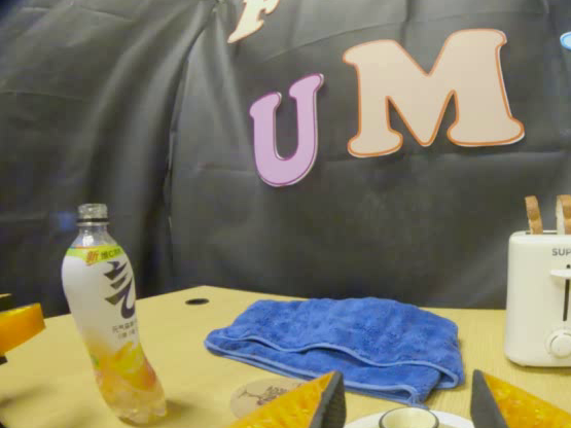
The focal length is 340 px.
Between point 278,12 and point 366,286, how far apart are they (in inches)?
42.05

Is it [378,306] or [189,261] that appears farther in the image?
[189,261]

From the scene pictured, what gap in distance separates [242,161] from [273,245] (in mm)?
311

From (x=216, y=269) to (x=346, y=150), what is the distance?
550 millimetres

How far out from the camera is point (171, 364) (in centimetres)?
38.8

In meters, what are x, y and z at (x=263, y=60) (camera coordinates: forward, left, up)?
(0.993, 0.115, 0.564)

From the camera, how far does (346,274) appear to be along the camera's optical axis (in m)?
0.766

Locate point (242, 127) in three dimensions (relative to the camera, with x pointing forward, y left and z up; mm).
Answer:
(1030, 153, 309)

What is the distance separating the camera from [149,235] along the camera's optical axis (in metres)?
1.019

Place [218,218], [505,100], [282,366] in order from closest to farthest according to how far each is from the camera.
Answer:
[282,366]
[505,100]
[218,218]

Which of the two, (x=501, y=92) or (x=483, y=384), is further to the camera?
(x=501, y=92)

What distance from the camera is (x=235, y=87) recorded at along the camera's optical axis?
1.075 m

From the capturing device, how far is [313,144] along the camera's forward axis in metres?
0.826

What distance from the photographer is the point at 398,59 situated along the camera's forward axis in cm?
65.4

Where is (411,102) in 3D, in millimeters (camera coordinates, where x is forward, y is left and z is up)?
(637, -249, 279)

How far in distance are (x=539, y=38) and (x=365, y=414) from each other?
82.6 cm

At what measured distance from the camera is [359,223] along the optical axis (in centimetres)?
74.0

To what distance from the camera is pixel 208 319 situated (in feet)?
1.980

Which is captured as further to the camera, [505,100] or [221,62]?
[221,62]

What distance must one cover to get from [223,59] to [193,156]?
0.450 meters

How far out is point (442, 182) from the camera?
61.2cm

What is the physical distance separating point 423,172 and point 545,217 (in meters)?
0.276

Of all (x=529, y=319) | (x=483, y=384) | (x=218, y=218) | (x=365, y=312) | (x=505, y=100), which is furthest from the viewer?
(x=218, y=218)
